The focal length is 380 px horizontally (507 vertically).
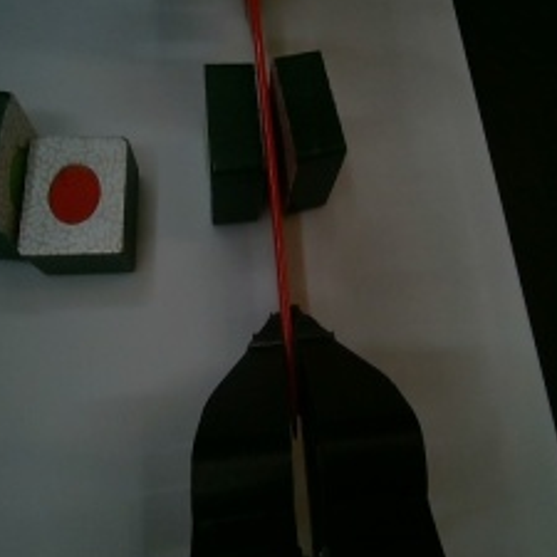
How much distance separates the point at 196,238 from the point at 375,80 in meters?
0.116

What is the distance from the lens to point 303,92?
0.141 meters

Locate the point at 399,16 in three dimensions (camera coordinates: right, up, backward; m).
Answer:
(0.069, 0.113, -0.214)

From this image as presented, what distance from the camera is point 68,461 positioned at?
0.473 ft

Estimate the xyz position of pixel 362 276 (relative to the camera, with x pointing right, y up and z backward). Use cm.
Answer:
(3.9, 0.1, -17.5)

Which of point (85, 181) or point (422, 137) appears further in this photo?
point (422, 137)

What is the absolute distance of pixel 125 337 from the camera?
0.154 m

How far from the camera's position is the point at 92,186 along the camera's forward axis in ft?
0.462

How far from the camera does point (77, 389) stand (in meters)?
0.151

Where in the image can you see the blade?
[271,125]

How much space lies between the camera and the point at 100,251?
0.447 ft

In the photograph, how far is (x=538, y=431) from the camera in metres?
0.164

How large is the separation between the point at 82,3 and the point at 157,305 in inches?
5.03

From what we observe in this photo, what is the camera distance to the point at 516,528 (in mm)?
153

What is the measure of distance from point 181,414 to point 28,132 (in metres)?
0.100

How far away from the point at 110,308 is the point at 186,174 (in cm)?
5.4
